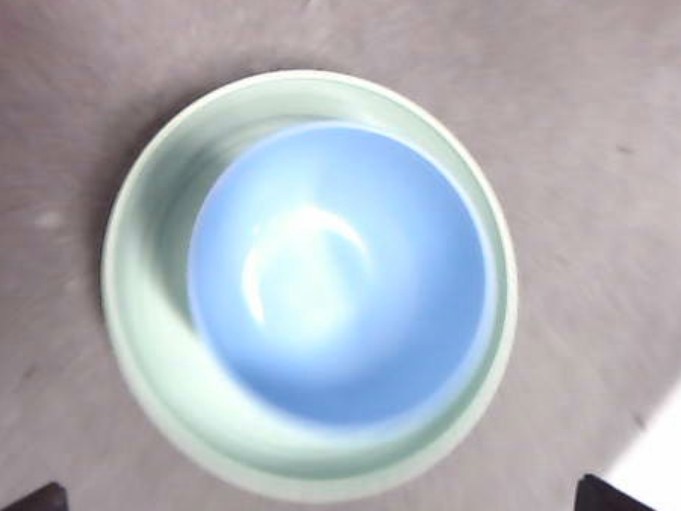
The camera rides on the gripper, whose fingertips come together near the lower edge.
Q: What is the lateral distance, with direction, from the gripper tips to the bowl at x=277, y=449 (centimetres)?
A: Left 2.4 cm.
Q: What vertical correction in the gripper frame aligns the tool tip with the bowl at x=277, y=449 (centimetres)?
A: Down 9.6 cm.
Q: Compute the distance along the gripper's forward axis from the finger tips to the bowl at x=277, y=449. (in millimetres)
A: 182 mm.
